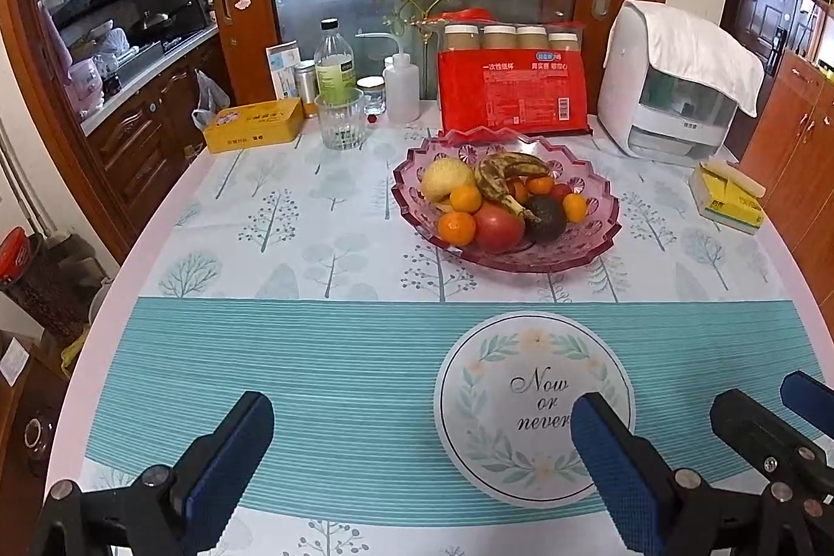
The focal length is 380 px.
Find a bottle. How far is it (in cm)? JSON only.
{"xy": [334, 56], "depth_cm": 59.1}
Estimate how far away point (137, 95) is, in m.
1.097
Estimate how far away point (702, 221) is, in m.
0.509
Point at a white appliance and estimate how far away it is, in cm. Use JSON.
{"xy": [670, 117], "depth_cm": 51.2}
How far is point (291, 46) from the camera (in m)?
0.635
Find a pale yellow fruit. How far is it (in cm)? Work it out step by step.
Location: (449, 173)
Endpoints: (421, 189), (467, 165)
Size in pixels = sqrt((467 - 421)**2 + (189 - 165)**2) = 52 px
Physical size ~ 6.1 cm
Distance from the camera = focal length * physical size / size in pixels = 380 * 6.1 / 52 = 44.6 cm
